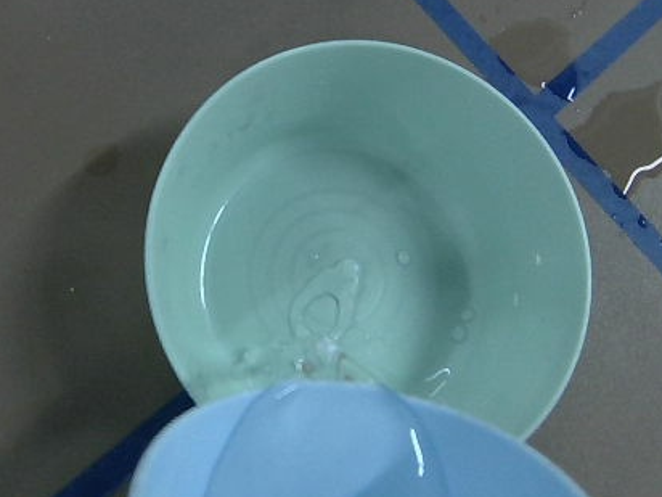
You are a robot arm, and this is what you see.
What is the range offset of point (547, 36) behind point (114, 476)?
Answer: by 63 mm
Which is the more faraway one, point (290, 262) or point (174, 160)?
Answer: Point (290, 262) sits farther back.
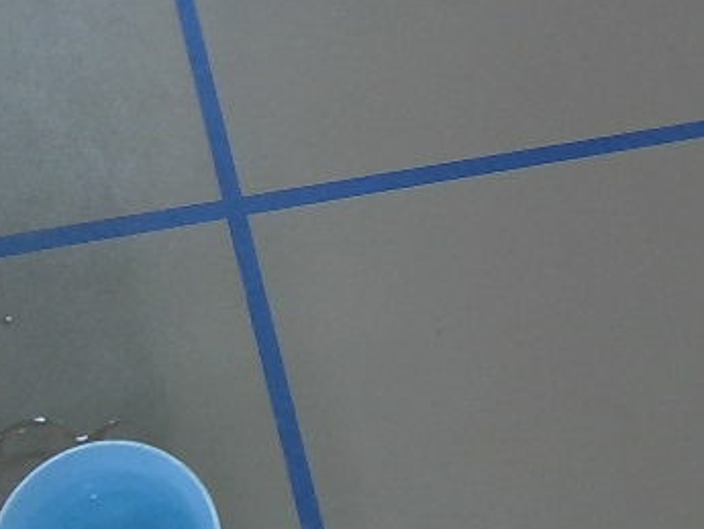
Which is the more faraway one, point (641, 50) or point (554, 507)?
Answer: Point (641, 50) sits farther back.
